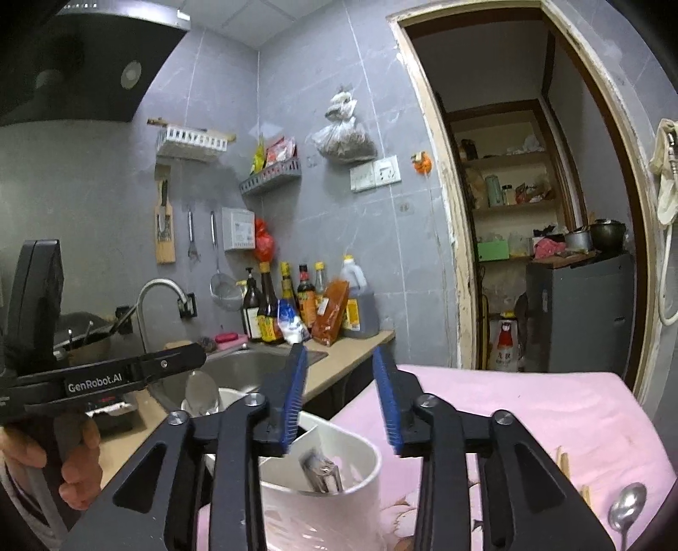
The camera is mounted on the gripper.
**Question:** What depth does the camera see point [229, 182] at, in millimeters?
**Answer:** roughly 941 millimeters

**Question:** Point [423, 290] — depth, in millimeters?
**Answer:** roughly 751 millimeters

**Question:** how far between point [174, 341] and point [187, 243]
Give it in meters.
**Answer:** roughly 0.336 meters

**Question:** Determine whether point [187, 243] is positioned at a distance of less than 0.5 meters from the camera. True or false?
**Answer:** false

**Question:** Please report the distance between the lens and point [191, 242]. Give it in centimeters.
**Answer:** roughly 80.3 centimeters

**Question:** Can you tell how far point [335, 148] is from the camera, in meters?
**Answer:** roughly 0.748 meters

